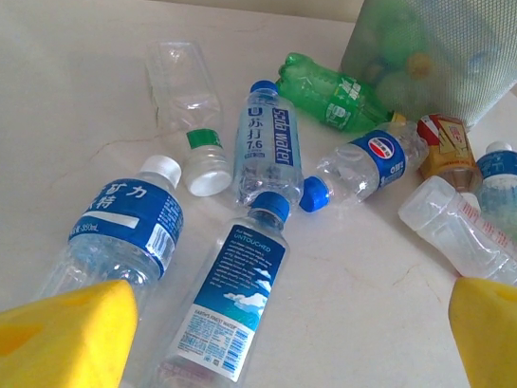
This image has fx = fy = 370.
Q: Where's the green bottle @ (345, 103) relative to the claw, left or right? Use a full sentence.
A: Measured against the claw, the green bottle @ (345, 103) lies right.
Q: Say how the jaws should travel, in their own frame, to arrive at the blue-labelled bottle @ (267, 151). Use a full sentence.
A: Using the gripper's own axes, the move from the fingertips to the blue-labelled bottle @ (267, 151) is 18 mm left, 57 mm down and 216 mm forward.
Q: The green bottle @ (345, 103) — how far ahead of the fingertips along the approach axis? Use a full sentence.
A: Only counting the approach direction, the green bottle @ (345, 103) is forward of the fingertip plane by 336 mm.
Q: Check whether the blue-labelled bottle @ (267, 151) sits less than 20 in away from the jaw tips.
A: Yes
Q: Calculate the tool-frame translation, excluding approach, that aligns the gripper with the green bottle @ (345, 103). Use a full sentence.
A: To line the gripper up with the green bottle @ (345, 103) in its own frame, it should move 63 mm right and 53 mm down.
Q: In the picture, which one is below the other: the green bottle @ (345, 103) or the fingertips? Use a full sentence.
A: In the picture, the fingertips are below the green bottle @ (345, 103).
